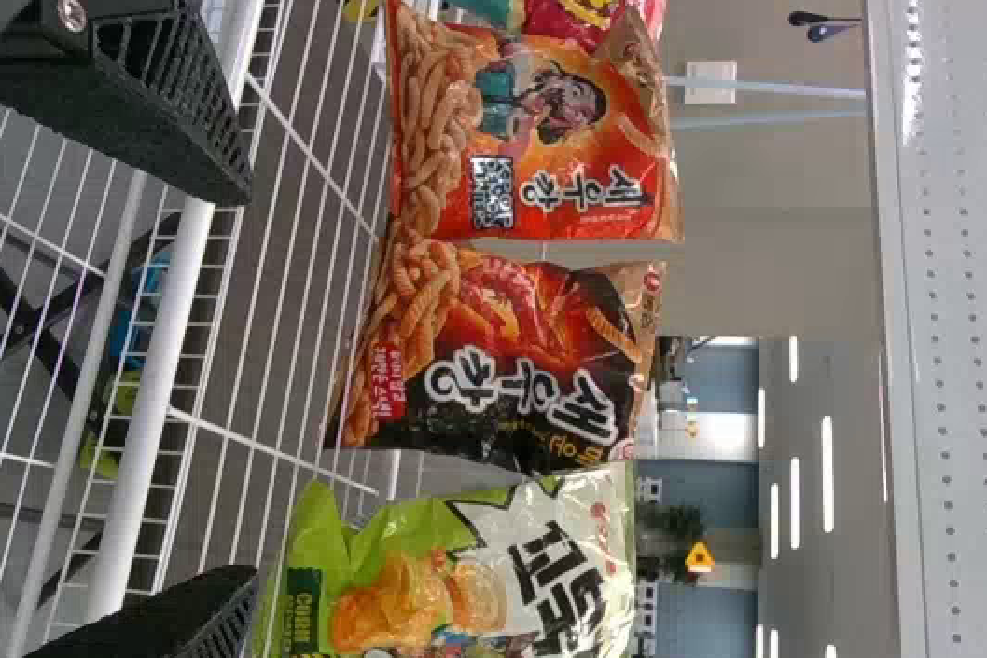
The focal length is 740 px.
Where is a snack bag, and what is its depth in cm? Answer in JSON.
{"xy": [528, 138], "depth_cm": 52.3}
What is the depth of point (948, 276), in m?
0.51
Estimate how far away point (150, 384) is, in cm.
29.1
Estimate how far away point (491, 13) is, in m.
0.54
